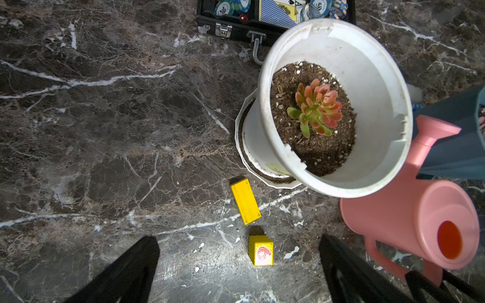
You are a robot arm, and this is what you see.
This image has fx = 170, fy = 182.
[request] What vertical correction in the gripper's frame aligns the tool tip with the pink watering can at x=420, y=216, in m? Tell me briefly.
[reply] You'd move 0.06 m down.
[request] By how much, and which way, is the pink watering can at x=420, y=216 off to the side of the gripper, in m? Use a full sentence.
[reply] The left/right gap between the gripper fingers and the pink watering can at x=420, y=216 measures 0.20 m to the right.
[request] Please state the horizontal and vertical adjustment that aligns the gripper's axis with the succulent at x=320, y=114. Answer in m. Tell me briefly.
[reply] It's 0.09 m to the right and 0.03 m up.
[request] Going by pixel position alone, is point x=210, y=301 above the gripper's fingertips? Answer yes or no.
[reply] No.
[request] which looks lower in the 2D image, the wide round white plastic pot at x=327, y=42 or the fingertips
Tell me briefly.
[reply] In the 2D image, the fingertips appear lower than the wide round white plastic pot at x=327, y=42.
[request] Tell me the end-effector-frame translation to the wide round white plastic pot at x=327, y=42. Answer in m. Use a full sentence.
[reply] You'd move 0.10 m to the right, 0.10 m up and 0.15 m forward.
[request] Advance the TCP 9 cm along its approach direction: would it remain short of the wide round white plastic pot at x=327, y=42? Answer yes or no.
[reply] yes
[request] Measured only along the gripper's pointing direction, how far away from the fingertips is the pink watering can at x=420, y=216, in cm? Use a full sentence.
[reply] The along-axis distance from the fingertips to the pink watering can at x=420, y=216 works out to 7 cm.
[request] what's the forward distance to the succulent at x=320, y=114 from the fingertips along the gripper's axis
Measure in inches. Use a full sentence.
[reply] Along where the gripper points, the separation between its tips and the succulent at x=320, y=114 is 5 in.
